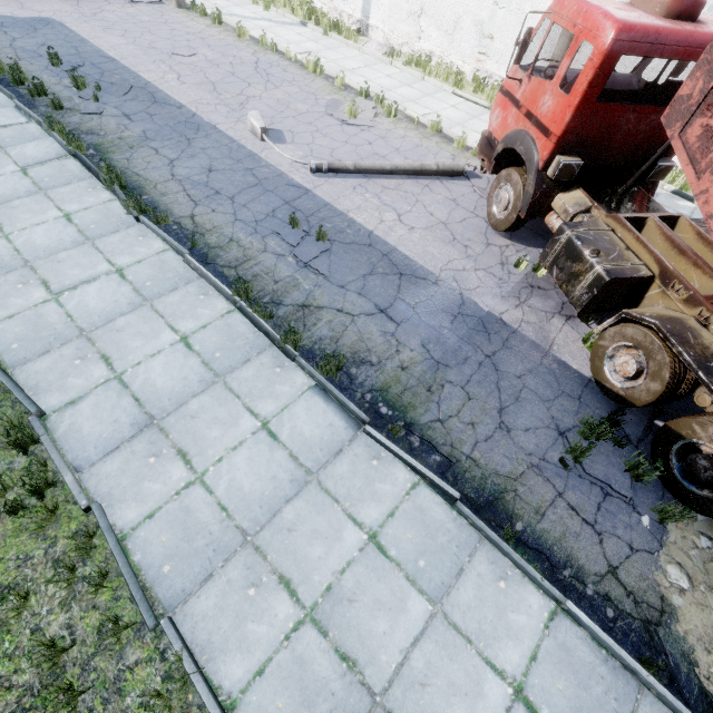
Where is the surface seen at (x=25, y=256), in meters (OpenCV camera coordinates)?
(-5.72, -1.72, 6.15)

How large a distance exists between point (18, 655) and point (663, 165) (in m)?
11.5

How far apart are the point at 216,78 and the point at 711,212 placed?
43.7ft

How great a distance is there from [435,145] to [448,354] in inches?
301

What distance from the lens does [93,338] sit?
5.38 m

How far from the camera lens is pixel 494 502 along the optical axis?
184 inches

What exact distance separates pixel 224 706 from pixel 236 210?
25.5 feet

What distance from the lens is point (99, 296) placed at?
5.84 meters

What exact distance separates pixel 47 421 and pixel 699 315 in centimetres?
883

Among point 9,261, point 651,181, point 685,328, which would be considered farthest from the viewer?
point 651,181

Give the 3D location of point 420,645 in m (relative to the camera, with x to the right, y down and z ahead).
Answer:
(0.67, 3.02, 3.72)

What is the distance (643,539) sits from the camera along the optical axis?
4.62m

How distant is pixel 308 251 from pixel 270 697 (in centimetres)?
645

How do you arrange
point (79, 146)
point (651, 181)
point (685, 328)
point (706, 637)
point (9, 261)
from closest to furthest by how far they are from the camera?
point (706, 637)
point (685, 328)
point (9, 261)
point (651, 181)
point (79, 146)

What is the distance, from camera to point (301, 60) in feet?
43.0

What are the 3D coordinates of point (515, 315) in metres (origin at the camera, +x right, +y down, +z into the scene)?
(3.00, -0.77, 6.73)

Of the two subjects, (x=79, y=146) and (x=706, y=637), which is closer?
(x=706, y=637)

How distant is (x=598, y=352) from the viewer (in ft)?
19.1

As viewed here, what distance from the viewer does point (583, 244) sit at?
570 cm

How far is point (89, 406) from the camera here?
4.74 m

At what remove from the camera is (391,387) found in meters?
5.50

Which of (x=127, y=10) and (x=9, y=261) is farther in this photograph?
(x=127, y=10)

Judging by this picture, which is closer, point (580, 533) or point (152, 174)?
point (580, 533)
